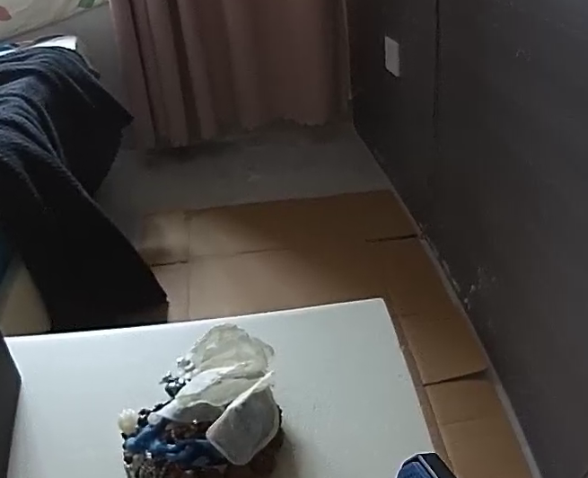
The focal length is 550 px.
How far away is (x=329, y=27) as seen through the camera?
159.4 cm

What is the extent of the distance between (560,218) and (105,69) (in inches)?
54.16

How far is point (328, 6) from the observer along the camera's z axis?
1.561 m

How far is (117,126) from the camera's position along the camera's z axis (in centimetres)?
127.8

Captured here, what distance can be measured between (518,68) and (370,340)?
0.580 m

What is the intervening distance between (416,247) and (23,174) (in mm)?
863

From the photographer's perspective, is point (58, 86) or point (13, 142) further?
point (58, 86)

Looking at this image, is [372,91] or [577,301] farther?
[372,91]

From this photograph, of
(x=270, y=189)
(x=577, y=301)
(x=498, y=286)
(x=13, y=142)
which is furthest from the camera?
(x=270, y=189)

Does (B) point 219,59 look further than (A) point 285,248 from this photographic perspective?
Yes

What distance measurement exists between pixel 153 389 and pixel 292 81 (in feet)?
4.697

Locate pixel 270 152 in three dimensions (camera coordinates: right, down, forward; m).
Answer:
(-0.067, -0.269, 1.719)

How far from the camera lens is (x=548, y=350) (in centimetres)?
76.4

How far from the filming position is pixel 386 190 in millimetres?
1500

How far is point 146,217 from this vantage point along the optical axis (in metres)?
1.431

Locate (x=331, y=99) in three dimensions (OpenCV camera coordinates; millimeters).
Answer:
(132, -442, 1733)

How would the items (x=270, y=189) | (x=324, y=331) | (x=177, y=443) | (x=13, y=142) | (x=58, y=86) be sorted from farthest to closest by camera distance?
1. (x=270, y=189)
2. (x=58, y=86)
3. (x=13, y=142)
4. (x=324, y=331)
5. (x=177, y=443)

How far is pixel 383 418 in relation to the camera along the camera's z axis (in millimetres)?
344

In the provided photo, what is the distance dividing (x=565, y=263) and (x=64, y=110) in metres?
1.000

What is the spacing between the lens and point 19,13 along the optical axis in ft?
4.889

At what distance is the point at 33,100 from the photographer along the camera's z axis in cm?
99.1

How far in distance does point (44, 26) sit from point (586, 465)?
69.26 inches

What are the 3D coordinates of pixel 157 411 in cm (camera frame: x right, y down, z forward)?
(-8.0, 10.4, 31.4)
